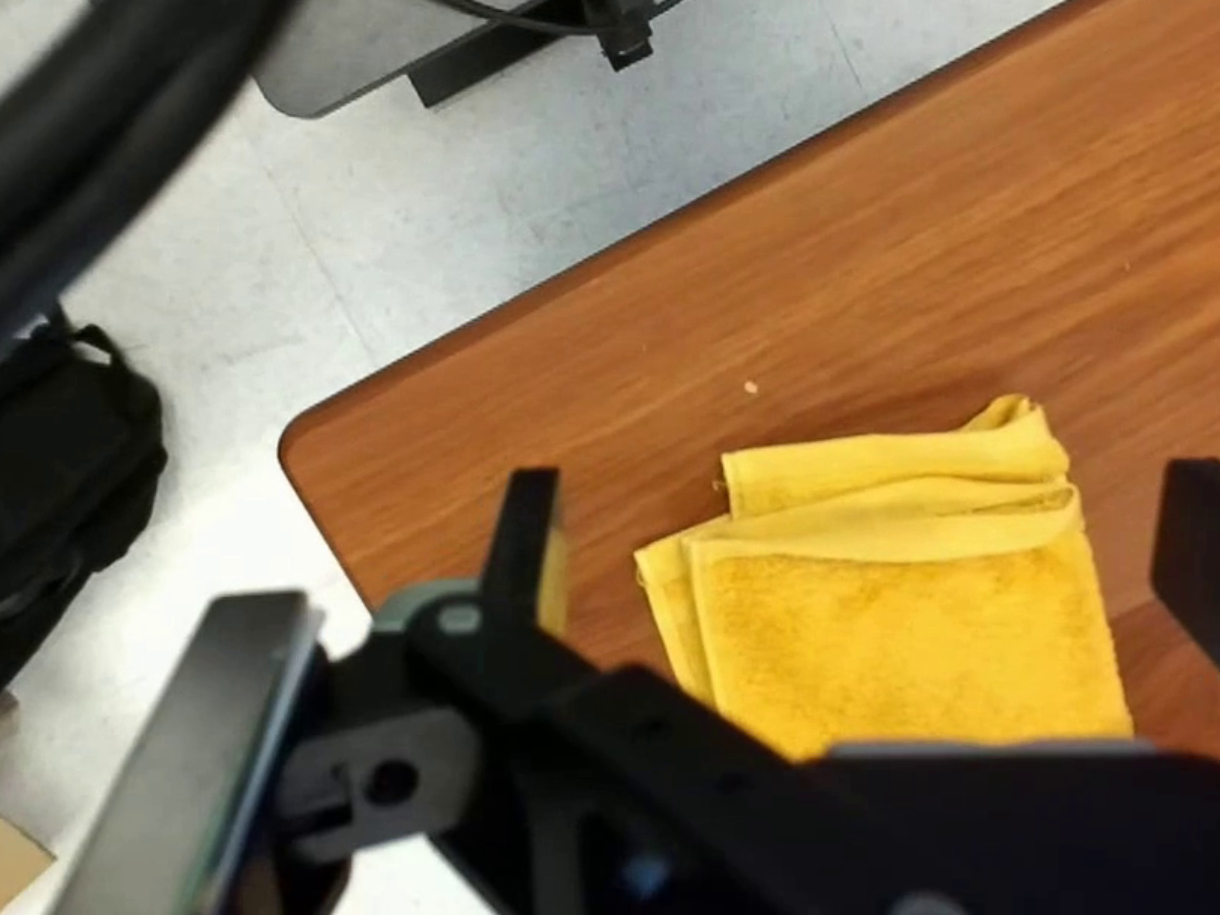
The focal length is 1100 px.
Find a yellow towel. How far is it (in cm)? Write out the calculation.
Pixel: (916, 644)
Endpoints: (665, 649), (1093, 560)
Size in the image = √((1093 − 665)² + (649 − 560)²) = 437 px
Real size ≈ 19.0 cm
Depth = focal length × real size ÷ size in the image = 1100 × 19.0 ÷ 437 = 47.8 cm
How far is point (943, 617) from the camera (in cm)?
48.2
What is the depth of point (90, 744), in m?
1.205
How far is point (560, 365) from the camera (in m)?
0.466
